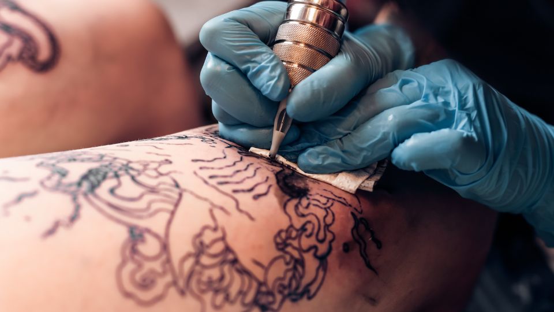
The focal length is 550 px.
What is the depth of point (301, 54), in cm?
30.3
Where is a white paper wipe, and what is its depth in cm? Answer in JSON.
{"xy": [340, 177], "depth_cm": 31.8}
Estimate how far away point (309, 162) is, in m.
0.316
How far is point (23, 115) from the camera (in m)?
0.387
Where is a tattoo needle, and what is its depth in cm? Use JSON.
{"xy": [280, 128], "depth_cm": 30.9}
